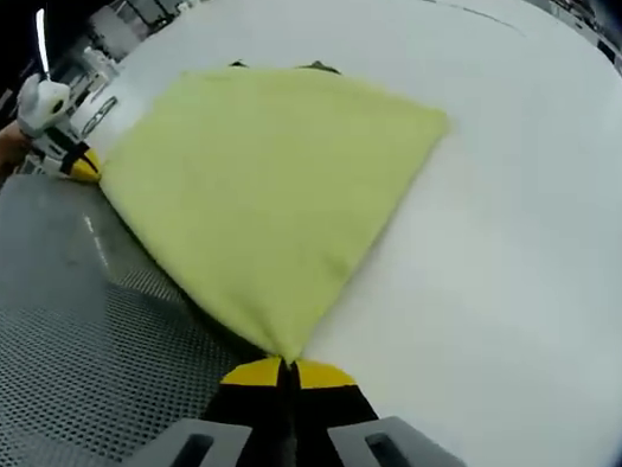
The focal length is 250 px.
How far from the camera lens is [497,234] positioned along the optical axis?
112mm

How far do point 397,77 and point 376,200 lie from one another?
133 millimetres

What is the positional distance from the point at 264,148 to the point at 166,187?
97 millimetres

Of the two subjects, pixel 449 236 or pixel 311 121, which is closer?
pixel 449 236

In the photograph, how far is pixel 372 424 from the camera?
5.5 centimetres

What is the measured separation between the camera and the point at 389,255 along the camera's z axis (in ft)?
0.410

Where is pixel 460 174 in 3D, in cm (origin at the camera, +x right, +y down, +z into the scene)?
(9.2, -3.7, 13.2)

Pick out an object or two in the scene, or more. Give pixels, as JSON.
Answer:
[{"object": "white table", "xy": [530, 204]}]

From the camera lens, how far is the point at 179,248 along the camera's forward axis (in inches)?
6.24

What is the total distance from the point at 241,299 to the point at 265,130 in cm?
12.8

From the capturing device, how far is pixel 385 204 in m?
0.134

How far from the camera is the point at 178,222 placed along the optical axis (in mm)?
170

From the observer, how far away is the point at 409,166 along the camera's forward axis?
140 millimetres

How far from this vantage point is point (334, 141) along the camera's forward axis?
0.524ft

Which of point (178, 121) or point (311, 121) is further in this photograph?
point (178, 121)

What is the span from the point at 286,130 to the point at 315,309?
12.9 cm

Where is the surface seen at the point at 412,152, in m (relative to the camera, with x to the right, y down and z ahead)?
(0.065, -0.052, 0.144)
